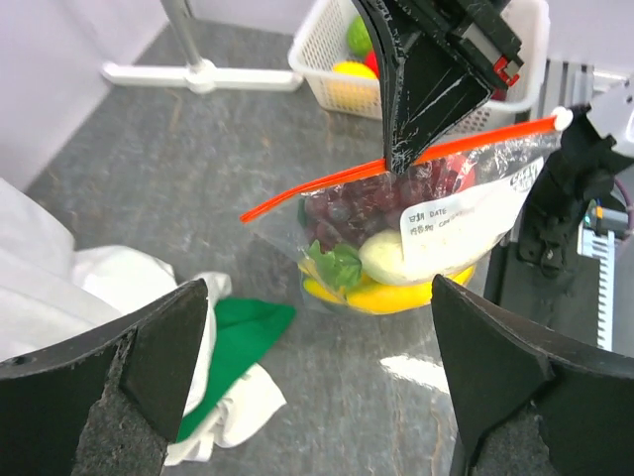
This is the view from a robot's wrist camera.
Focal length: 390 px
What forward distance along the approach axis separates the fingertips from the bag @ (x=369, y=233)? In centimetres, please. Roughly 10.0 centimetres.
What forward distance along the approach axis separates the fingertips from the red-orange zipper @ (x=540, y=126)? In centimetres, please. Roughly 16.3 centimetres.
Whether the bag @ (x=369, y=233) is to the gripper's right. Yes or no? Yes.
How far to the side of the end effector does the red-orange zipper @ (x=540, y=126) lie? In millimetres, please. Right by 162 millimetres.
